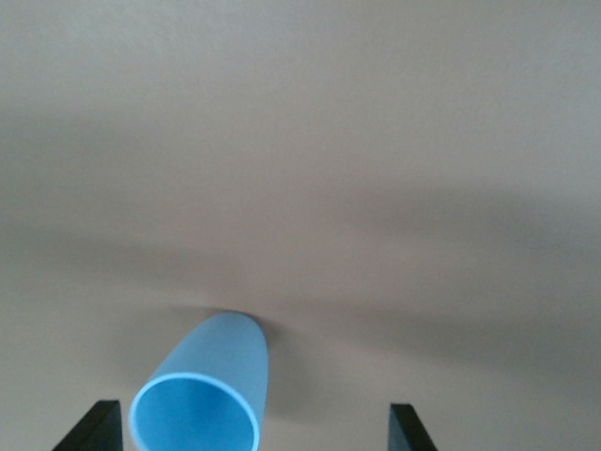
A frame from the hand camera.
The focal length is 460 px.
the point at column 258, row 255 depth from viewpoint: 336 millimeters
additional distance the point at column 137, row 311 beyond the point at column 272, row 51: 59 millimeters
depth diff the cup at column 203, row 401 - the point at column 95, row 431: 196 millimeters
3D distance between the point at column 545, row 223 and the cup at column 203, row 401: 270 millimeters
depth reading for the point at column 545, row 223: 314 millimeters
